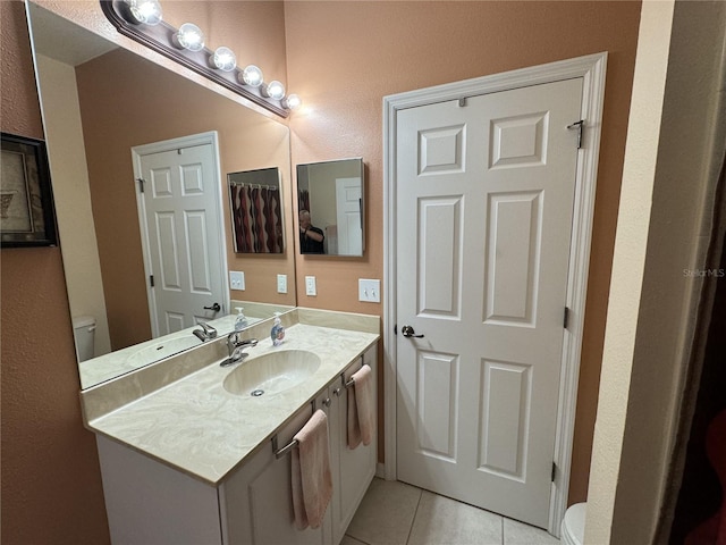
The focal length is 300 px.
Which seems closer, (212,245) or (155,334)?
(155,334)

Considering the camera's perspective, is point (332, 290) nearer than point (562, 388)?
No

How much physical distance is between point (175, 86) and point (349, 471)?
180 cm

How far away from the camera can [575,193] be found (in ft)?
4.06

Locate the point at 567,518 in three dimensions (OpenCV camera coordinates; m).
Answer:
(0.81, 0.97, 1.18)

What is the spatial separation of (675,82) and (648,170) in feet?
0.35

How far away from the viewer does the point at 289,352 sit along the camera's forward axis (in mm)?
1499

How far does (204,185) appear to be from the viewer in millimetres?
1356

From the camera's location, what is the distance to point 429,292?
1.54 metres

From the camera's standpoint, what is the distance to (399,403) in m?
1.69

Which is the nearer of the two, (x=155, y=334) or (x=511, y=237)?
(x=155, y=334)

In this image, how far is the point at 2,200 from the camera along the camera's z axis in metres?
0.73

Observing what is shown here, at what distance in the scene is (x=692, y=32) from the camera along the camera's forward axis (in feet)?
1.20

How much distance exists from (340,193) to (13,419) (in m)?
1.42

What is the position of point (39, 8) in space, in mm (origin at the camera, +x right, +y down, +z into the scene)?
(-842, -685, 780)

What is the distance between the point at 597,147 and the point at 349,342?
1367mm

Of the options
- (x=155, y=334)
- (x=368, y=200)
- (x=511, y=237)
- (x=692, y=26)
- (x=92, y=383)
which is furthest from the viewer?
(x=368, y=200)

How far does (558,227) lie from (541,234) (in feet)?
0.22

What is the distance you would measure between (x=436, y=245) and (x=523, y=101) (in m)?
0.70

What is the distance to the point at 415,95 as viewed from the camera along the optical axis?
4.71ft

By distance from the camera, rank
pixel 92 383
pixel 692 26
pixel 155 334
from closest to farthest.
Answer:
pixel 692 26 → pixel 92 383 → pixel 155 334

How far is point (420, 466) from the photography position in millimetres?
1697

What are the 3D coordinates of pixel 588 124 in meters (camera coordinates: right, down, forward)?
(0.89, -0.59, 1.19)
